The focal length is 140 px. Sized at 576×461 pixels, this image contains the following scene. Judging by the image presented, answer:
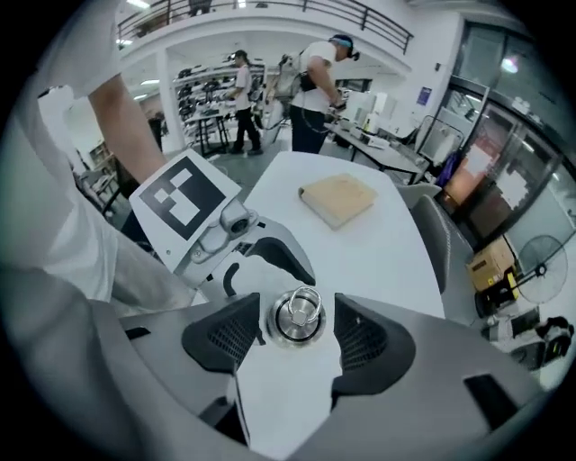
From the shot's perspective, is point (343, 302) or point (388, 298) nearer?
point (343, 302)

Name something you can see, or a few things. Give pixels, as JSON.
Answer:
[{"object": "steel lid", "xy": [296, 315]}]

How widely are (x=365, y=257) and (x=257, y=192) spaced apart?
0.380m

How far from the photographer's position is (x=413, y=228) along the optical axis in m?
0.398

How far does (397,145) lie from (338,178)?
349.7cm

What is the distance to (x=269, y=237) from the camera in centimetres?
15.3

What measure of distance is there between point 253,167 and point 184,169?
7.436 feet

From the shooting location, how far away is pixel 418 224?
0.465 m

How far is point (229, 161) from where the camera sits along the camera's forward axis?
2.154 meters

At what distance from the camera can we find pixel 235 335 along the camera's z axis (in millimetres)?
65

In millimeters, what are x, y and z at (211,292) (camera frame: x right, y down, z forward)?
(-76, 59, 109)

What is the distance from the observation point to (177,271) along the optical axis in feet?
0.320

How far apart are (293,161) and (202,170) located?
565 millimetres

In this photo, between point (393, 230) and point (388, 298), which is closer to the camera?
point (388, 298)

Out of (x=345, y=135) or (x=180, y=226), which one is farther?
(x=345, y=135)

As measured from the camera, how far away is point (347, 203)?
1.231ft

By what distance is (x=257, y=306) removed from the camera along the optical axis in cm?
9.1

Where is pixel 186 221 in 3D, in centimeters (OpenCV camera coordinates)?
(-8.1, -0.6, 8.8)
